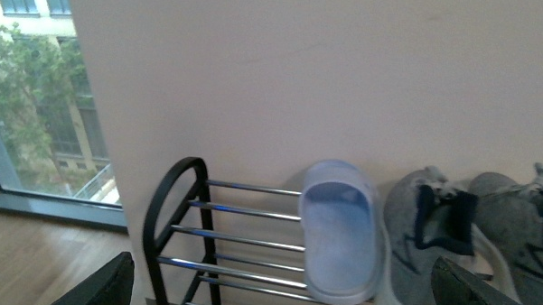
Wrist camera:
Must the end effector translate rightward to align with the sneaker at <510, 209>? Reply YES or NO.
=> YES.
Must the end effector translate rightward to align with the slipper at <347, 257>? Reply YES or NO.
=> YES.
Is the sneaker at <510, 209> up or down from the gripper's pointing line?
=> Down.
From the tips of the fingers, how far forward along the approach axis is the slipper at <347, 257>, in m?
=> 0.243 metres.
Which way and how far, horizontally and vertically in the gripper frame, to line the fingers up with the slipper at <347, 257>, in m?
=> Right 0.099 metres / down 0.212 metres.
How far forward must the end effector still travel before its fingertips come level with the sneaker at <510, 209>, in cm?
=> 21.4 centimetres.
